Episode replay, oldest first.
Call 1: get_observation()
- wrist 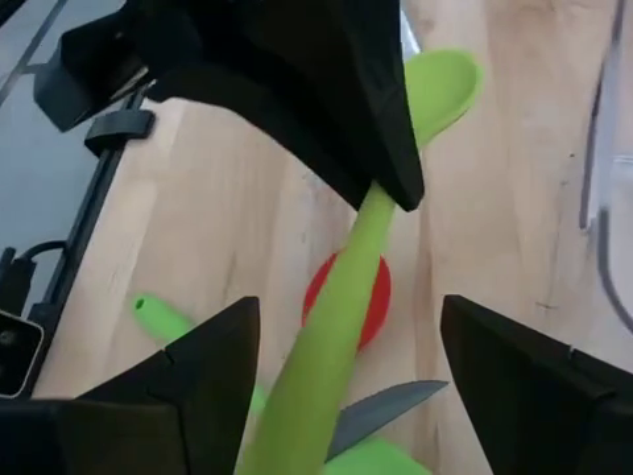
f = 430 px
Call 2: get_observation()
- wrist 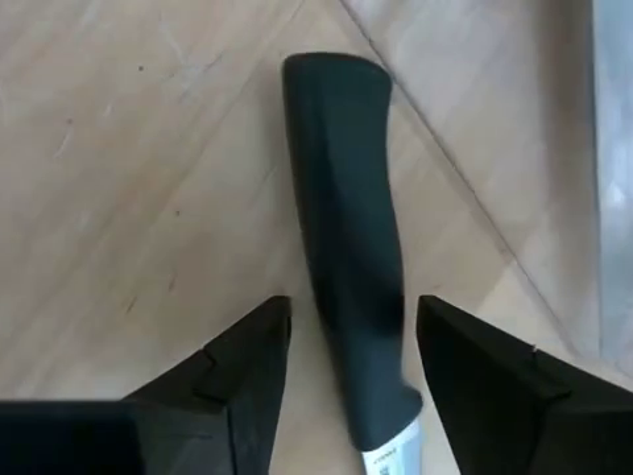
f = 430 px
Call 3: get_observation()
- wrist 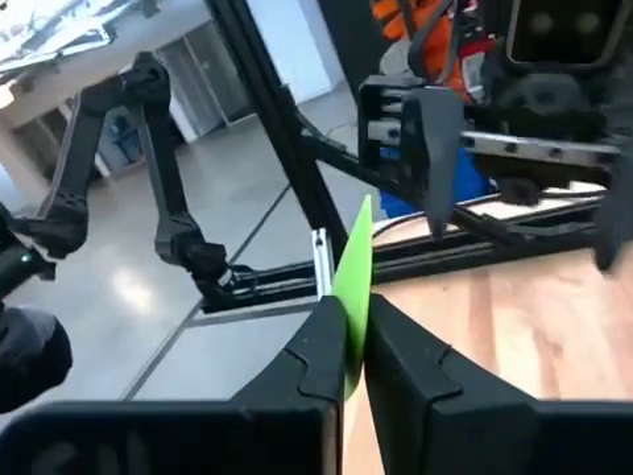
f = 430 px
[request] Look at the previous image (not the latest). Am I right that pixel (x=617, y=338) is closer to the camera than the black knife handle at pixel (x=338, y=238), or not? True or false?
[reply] false
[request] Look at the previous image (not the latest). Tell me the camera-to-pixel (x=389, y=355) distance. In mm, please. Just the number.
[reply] 113
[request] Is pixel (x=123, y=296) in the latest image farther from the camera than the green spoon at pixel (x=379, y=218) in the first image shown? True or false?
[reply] true
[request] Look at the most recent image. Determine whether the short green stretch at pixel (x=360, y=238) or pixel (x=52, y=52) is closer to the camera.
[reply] short green stretch at pixel (x=360, y=238)
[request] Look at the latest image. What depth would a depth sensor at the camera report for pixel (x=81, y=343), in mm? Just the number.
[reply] 2801
